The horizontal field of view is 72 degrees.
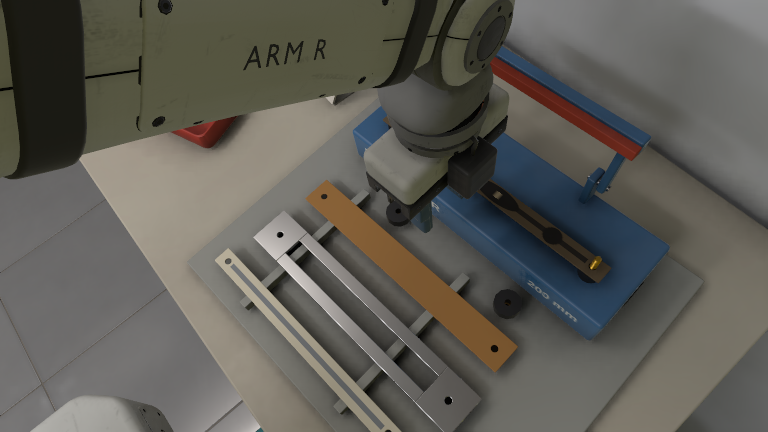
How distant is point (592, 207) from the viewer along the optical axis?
0.521 meters

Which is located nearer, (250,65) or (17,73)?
(17,73)

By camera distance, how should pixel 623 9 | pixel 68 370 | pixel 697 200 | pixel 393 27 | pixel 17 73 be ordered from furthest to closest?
pixel 68 370, pixel 697 200, pixel 623 9, pixel 393 27, pixel 17 73

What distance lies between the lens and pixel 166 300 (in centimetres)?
148.9

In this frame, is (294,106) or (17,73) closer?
(17,73)

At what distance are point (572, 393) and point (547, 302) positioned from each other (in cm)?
8.6

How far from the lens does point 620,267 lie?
0.491 metres

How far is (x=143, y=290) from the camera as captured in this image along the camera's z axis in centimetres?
151.1

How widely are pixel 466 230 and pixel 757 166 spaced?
0.292 meters

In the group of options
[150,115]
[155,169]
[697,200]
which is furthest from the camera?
[155,169]

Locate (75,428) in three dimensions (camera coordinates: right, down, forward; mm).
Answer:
(-325, 224, 557)

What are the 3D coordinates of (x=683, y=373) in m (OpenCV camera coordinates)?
(0.283, 0.149, 0.500)

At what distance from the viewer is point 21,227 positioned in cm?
165.5

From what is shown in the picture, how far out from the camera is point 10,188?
172.9 cm

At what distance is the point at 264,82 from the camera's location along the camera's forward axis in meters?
0.180

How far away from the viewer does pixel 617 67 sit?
22.96 inches

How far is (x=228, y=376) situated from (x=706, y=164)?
1.825 feet

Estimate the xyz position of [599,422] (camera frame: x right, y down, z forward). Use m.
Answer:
(0.199, 0.191, 0.489)

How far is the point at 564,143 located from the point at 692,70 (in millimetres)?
154

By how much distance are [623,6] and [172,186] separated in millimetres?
548

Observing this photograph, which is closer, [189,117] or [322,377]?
[189,117]

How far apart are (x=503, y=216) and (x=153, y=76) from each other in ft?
1.397

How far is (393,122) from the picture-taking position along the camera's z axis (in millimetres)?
350
